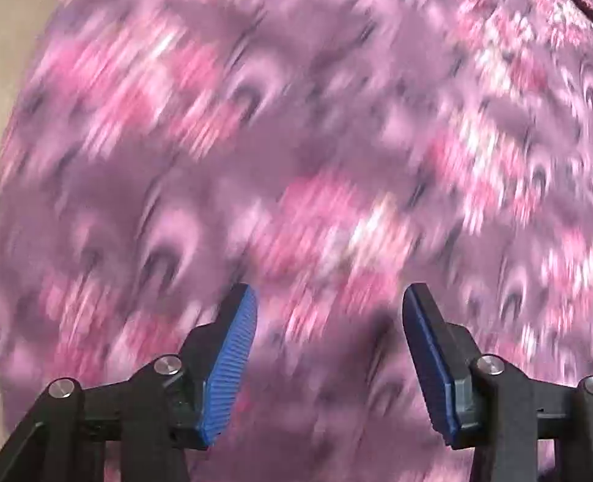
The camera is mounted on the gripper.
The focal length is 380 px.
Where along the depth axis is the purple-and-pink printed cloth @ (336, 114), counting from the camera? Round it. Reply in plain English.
I'd say 13 centimeters.
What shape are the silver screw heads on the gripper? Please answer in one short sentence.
The screw heads are round.
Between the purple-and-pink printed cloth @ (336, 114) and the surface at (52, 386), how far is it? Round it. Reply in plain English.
I'd say 13 centimeters.
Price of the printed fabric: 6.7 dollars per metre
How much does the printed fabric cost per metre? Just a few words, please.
6.7 dollars per metre
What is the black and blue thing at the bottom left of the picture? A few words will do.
A gripper finger
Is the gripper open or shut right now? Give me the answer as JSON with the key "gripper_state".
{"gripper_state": "open"}
